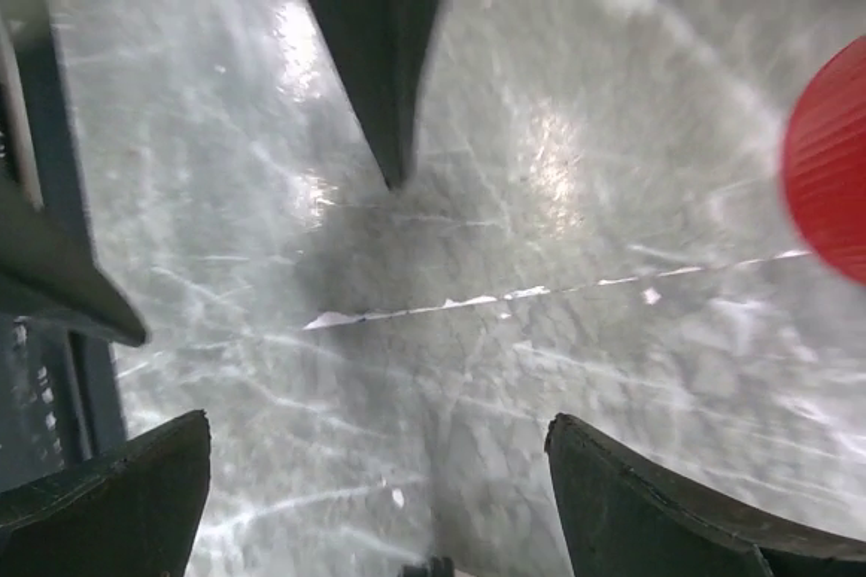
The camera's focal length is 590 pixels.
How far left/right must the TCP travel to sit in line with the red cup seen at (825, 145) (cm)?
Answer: right by 16 cm
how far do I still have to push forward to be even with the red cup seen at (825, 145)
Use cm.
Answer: 11 cm
